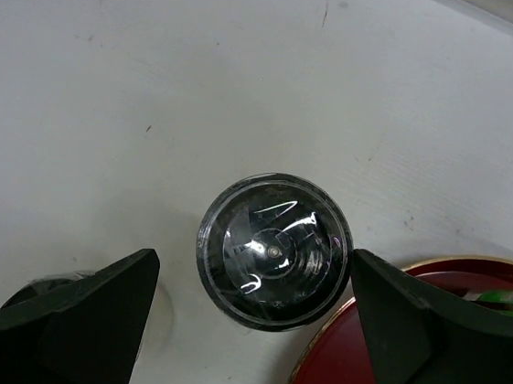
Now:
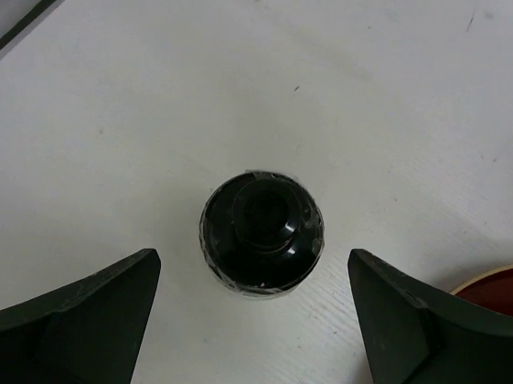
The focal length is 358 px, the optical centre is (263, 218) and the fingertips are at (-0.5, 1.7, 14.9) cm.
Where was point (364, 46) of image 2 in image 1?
[215, 64]
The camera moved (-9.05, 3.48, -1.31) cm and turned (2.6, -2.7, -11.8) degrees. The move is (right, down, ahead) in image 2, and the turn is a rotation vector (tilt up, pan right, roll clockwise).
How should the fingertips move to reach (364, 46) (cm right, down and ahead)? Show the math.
Same point in image 1: (215, 64)
Lens distortion: small
Without the rotation = (215, 64) rotated by (-2.6, 2.7, 11.8) degrees = (263, 79)
Shift in x = 263 − 364 = -101 px
Pixels from centre = 263 − 263 = 0 px
Depth = (focal length × move right − pixels from centre × move ahead) ÷ shift = (358 × (-9.05) − 0 × (-1.31)) ÷ (-101) = (-3239.9 − 0) ÷ (-101) = -3239.9 ÷ (-101) = 32.1 cm
Right of the camera ≈ 9.1 cm
Down from the camera ≈ -15.6 cm
Offset = (right, down, depth) − fingertips = (9.1, -15.6, 32.1) − (-0.5, 1.7, 14.9) = (9.6, -17.3, 17.2) cm
Between the fingers? no
